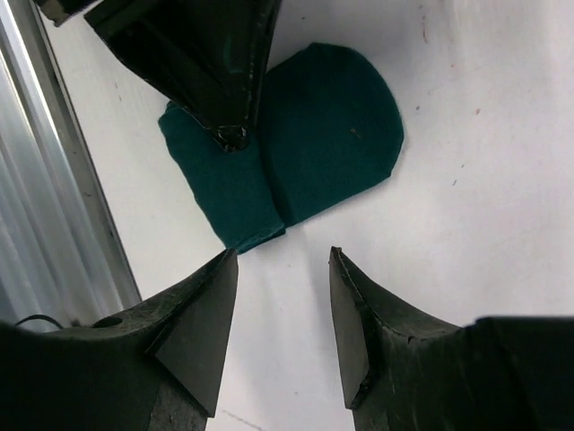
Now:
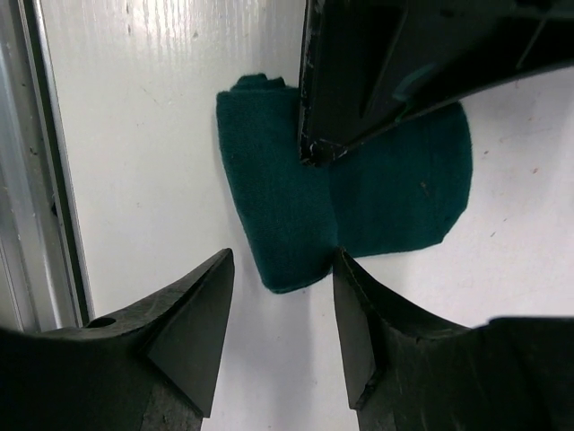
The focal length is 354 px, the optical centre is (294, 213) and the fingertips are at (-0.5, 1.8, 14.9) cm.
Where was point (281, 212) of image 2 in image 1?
[229, 197]
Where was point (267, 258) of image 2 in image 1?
[230, 237]
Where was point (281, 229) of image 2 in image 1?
[232, 210]
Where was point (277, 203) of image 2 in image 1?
[225, 191]
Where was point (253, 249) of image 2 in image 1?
[218, 234]
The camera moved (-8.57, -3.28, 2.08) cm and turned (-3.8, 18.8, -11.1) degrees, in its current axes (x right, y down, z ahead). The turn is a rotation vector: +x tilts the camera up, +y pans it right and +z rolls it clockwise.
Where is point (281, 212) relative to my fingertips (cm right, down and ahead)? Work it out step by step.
Same point in image 1: (229, 197)
Lens distortion: small
With the camera's turn undone = (229, 197) rotated by (3.8, -18.8, 11.1) degrees = (104, 144)
Disparity in x = 104 - 281 = -177 px
Pixels from centre = 104 - 294 = -190 px
Depth = (focal length · move right - pixels from centre · move ahead) / disparity = (354 · (-8.57) - (-190) · 2.08) / (-177) = (-3033.78 - (-395.2)) / (-177) = -2638.58 / (-177) = 14.9 cm
Right of the camera = (x - centre x) · depth / focal length = (281 - 294) · 14.9 / 354 = -0.5 cm
Down from the camera = (y - centre y) · depth / focal length = (212 - 213) · 14.9 / 354 = 0.0 cm
Offset = (right, down, depth) - fingertips = (-0.5, 0.0, 14.9) - (-0.5, 1.8, 14.9) = (0.0, -1.8, 0.0) cm
Between the fingers? maybe
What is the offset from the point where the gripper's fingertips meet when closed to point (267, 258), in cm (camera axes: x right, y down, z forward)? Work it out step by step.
Same point in image 1: (230, 237)
Lens distortion: small
With the camera's turn undone = (230, 237) rotated by (3.8, -18.8, 11.1) degrees = (97, 188)
Disparity in x = 97 - 267 = -170 px
Pixels from centre = 97 - 294 = -197 px
Depth = (focal length · move right - pixels from centre · move ahead) / disparity = (354 · (-8.57) - (-197) · 2.08) / (-170) = (-3033.78 - (-409.76)) / (-170) = -2624.02 / (-170) = 15.4 cm
Right of the camera = (x - centre x) · depth / focal length = (267 - 294) · 15.4 / 354 = -1.2 cm
Down from the camera = (y - centre y) · depth / focal length = (258 - 213) · 15.4 / 354 = 2.0 cm
Offset = (right, down, depth) - fingertips = (-1.2, 2.0, 15.4) - (-0.5, 1.8, 14.9) = (-0.7, 0.2, 0.5) cm
Between the fingers? yes
